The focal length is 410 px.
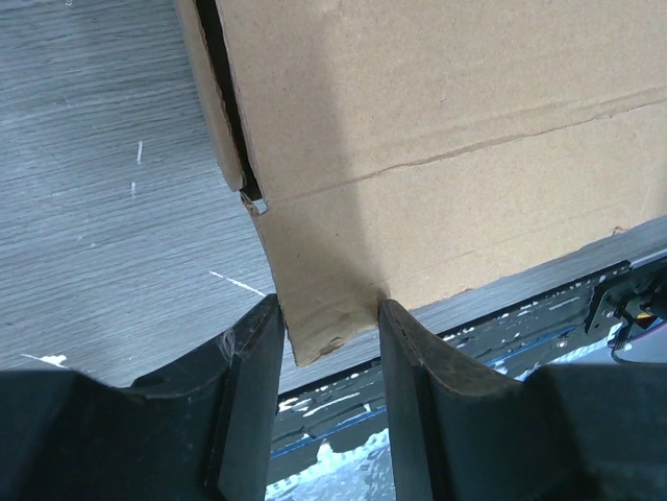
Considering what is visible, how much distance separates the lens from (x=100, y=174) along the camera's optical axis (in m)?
0.18

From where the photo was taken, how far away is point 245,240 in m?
0.23

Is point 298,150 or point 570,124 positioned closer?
point 298,150

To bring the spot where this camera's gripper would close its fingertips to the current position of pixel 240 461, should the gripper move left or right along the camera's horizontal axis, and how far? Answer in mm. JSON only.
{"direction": "left", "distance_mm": 17}

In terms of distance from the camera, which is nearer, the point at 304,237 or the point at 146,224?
the point at 304,237

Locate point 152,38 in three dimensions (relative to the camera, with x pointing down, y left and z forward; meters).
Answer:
(-0.085, 0.072, 0.160)

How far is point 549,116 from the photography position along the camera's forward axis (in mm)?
139

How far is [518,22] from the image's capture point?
4.93 inches

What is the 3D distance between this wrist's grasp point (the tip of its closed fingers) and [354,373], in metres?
0.20

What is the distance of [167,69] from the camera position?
0.17m

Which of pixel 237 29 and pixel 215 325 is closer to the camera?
pixel 237 29

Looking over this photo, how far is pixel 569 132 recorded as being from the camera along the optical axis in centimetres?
14.5

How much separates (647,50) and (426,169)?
97 mm

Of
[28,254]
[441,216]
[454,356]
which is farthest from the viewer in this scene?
[28,254]

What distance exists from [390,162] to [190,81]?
0.337 feet

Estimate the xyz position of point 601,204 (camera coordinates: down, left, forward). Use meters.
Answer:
(-0.020, -0.111, 0.167)

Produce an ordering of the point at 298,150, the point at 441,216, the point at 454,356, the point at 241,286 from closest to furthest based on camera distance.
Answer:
the point at 454,356
the point at 298,150
the point at 441,216
the point at 241,286

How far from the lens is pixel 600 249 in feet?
1.21

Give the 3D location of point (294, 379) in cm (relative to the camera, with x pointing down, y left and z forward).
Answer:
(9.5, 3.0, 30.5)

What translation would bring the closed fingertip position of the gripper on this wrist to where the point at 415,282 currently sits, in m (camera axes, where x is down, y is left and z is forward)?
(-0.006, -0.032, -0.001)

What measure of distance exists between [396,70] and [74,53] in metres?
0.12

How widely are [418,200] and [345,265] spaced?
0.105ft

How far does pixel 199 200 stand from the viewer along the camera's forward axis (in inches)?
8.01

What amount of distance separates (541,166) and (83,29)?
0.579ft

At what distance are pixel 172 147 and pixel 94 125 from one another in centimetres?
3.2

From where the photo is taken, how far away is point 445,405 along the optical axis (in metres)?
0.06

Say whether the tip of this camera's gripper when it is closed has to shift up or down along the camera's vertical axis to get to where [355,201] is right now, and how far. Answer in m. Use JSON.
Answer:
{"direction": "up", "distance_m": 0.033}
